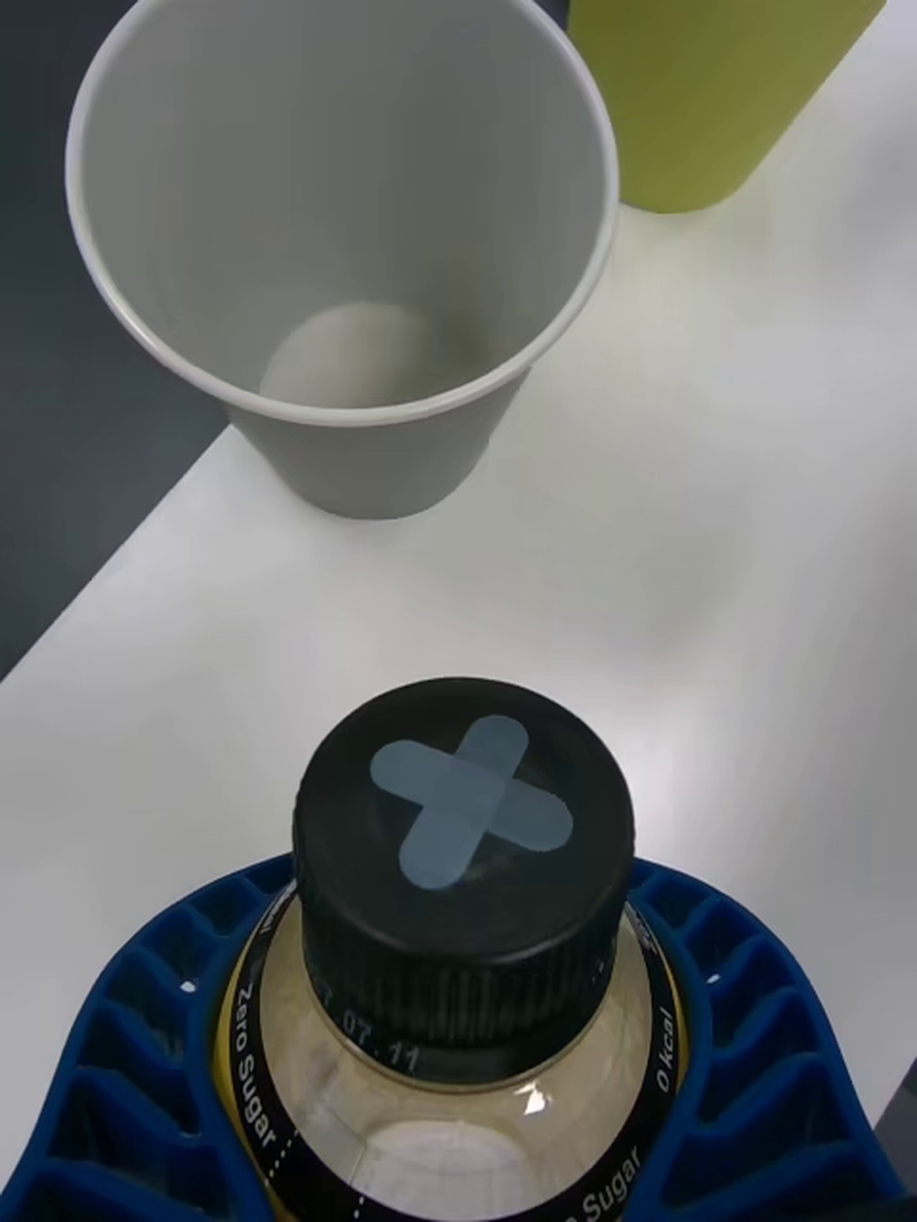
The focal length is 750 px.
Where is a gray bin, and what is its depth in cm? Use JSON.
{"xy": [352, 251], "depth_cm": 46.3}
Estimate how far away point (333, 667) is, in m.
0.474
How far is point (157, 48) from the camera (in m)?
0.298
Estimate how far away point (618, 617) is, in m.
0.494
